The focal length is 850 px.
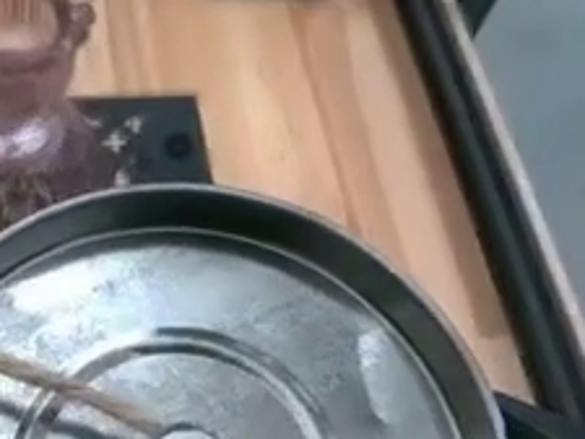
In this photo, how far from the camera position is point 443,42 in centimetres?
53.1

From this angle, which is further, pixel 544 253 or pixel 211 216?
pixel 544 253

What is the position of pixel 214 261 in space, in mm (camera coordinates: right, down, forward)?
(-11, 6, 118)

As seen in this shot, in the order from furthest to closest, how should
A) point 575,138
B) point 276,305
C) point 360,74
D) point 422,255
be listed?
point 575,138
point 360,74
point 422,255
point 276,305

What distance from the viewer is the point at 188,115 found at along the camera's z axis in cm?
29.7

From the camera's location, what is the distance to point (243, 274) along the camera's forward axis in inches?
4.66

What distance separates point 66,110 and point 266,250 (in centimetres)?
11.5

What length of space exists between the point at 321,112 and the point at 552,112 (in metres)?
1.431

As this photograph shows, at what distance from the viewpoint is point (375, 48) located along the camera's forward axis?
0.538 metres

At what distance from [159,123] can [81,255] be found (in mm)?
183

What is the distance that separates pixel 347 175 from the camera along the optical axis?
47.9 cm

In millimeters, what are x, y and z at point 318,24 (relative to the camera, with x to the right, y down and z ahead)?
(13, -117, 538)

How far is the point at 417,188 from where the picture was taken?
48.7 centimetres

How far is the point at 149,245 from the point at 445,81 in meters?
0.418

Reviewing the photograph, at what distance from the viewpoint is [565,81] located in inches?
74.92

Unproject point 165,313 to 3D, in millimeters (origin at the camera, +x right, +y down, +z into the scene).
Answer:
(-17, 13, 114)

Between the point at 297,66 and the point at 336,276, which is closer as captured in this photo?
the point at 336,276

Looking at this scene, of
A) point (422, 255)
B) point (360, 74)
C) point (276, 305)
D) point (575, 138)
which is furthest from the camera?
point (575, 138)

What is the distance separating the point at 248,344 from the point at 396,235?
0.355 m

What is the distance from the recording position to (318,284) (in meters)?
0.119

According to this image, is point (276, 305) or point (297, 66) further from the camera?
point (297, 66)

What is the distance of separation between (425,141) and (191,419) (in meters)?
0.413

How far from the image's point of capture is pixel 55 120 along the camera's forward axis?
214 mm
